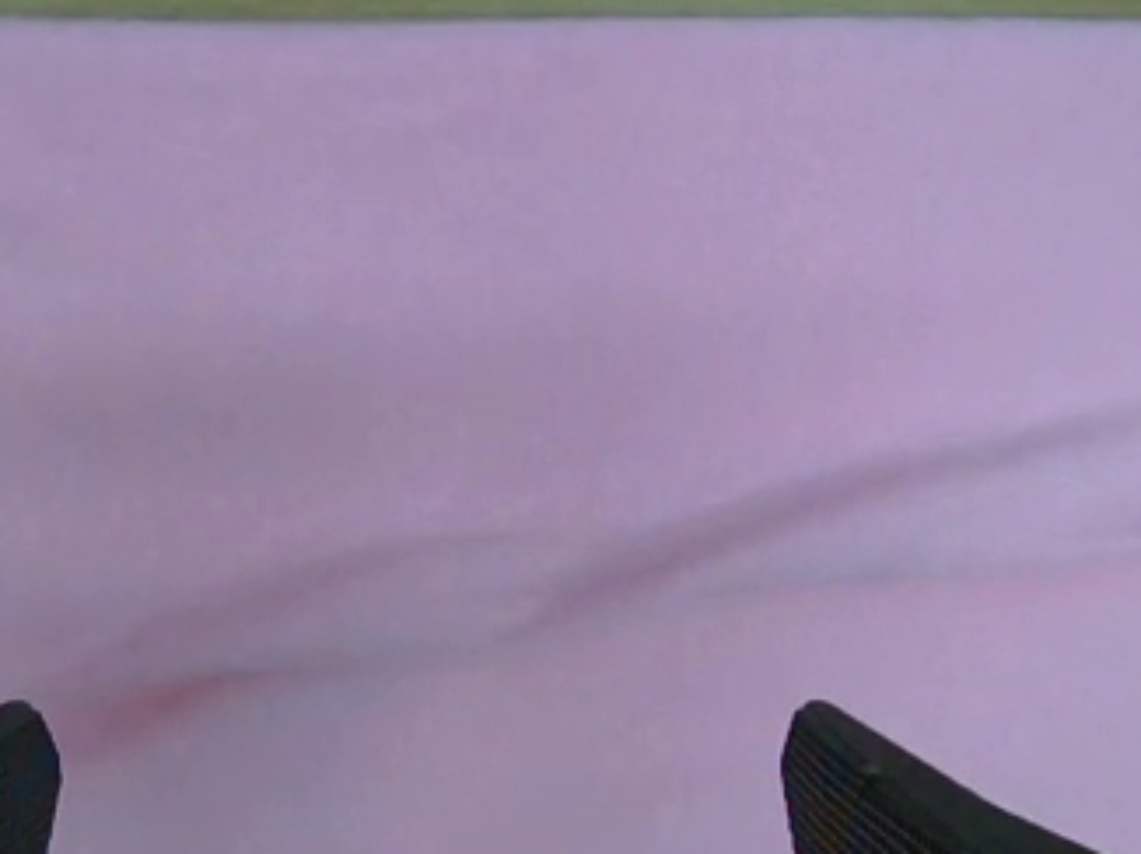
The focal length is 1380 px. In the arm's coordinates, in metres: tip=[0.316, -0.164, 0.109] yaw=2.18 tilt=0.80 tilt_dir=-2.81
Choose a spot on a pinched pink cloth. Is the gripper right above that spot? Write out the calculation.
Pinched pink cloth: at (414, 425)
Where the gripper would land: (289, 618)
Gap right in the image ≈ 0.023 m
Gap up in the image ≈ 0.033 m
Image right, in the arm's axes = (cos(yaw), sin(yaw)) = (cos(2.18), sin(2.18)) = (-0.572, 0.820)
Image up, in the arm's axes = (-sin(yaw), cos(yaw)) = (-0.820, -0.572)
Move = gap right × image right + gap up × image up = 0.023 × (-0.572, 0.820) + 0.033 × (-0.820, -0.572) = (-0.040, 0.000) m
New position = tip + move = (0.316, -0.164) + (-0.040, 0.000) = (0.276, -0.164) m
Distance to move = √((-0.040)² + 0.000²) = 0.040 m
Lined up (within 0.02 m)? 0.040 ≥ 0.02, so no
